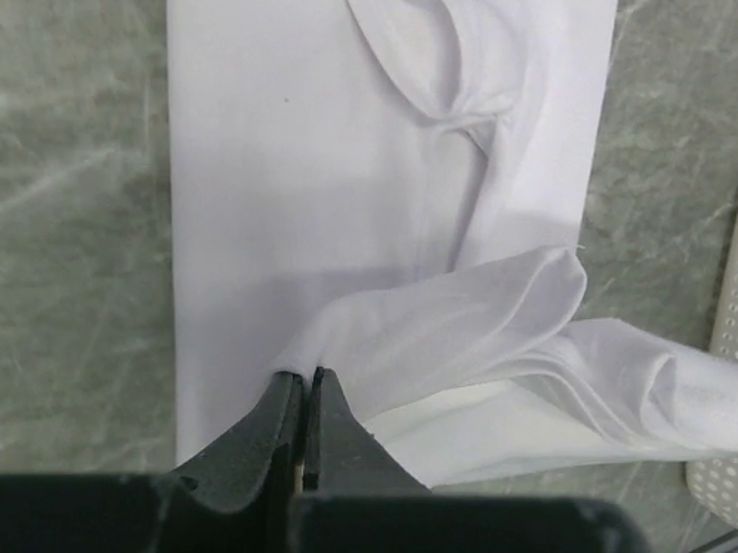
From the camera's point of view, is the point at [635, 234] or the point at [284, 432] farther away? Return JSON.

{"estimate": "point at [635, 234]"}

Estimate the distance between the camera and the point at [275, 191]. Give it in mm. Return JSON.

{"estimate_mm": 231}

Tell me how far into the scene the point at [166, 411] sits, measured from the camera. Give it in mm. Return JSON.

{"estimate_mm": 223}

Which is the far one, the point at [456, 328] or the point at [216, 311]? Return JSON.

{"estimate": "point at [216, 311]"}

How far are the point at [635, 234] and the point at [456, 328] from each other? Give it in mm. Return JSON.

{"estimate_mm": 261}

